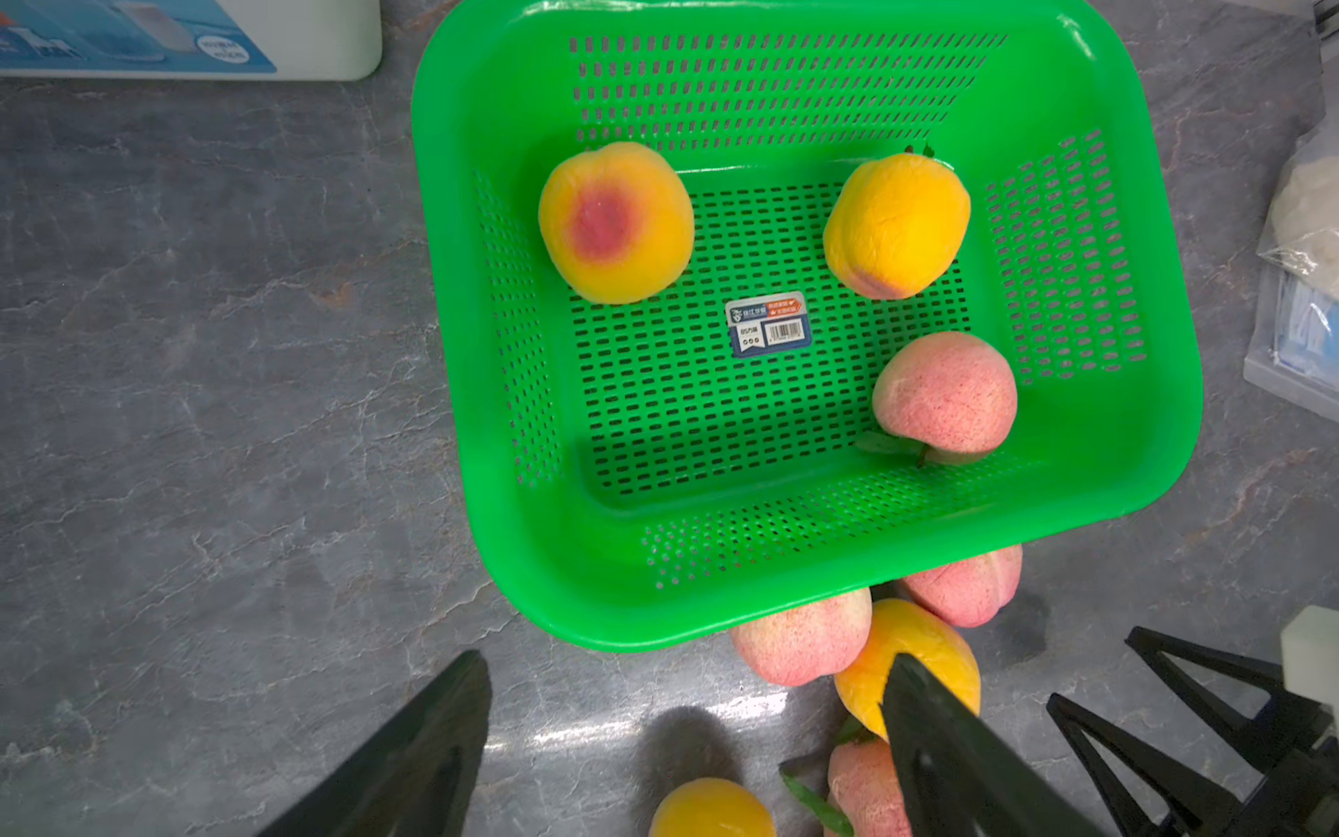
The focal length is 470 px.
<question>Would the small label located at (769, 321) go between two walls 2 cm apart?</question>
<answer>no</answer>
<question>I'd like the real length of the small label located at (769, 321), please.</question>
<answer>5.4 cm</answer>
